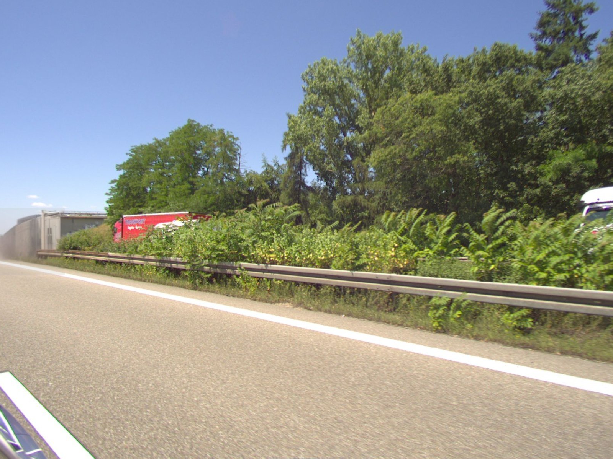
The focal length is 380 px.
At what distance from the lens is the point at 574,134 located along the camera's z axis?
2779cm

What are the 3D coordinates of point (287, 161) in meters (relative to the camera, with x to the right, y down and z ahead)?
(-2.70, -9.58, 55.67)

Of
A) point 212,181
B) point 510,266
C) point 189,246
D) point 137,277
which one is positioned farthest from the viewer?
point 212,181

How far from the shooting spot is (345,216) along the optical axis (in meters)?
54.8

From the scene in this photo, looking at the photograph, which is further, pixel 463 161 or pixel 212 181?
pixel 212 181

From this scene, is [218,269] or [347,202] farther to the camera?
[347,202]

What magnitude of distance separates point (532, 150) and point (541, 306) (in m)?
27.9

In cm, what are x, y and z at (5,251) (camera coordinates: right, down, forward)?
(-2067, 145, 2624)

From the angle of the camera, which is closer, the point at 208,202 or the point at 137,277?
the point at 137,277

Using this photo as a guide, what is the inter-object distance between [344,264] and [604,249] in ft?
14.1

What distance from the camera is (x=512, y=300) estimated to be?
17.5 ft

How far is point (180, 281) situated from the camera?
11251mm

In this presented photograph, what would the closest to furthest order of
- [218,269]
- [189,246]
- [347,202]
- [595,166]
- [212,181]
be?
[218,269]
[189,246]
[595,166]
[347,202]
[212,181]

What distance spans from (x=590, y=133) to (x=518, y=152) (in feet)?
15.5

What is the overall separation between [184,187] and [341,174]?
76.9 feet

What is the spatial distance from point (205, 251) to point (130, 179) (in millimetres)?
63413

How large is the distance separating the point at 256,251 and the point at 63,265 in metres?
12.3

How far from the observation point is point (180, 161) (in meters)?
62.4

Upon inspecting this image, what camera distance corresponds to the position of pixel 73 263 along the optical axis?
1644cm

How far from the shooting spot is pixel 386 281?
674 centimetres

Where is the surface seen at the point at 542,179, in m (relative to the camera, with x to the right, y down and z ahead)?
(15.44, -3.17, 25.02)

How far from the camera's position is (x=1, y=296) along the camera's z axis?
9248mm

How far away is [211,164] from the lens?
53.7 meters
